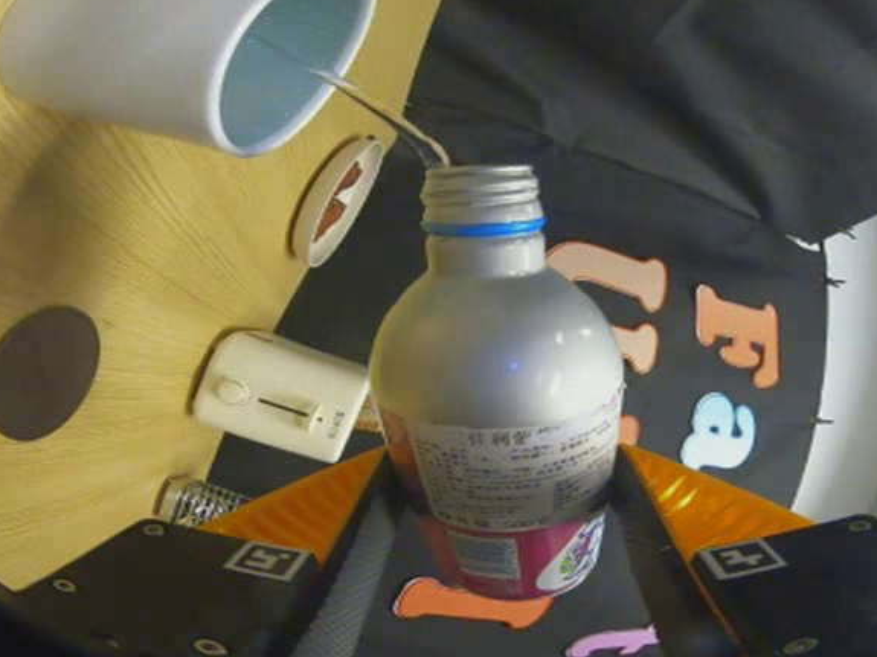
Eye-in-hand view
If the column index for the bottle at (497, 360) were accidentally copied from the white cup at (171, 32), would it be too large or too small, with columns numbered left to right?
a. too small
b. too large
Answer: a
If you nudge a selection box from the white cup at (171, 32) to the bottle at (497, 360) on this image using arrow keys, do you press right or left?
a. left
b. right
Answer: b
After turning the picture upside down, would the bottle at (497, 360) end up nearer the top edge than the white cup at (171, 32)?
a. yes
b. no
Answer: a
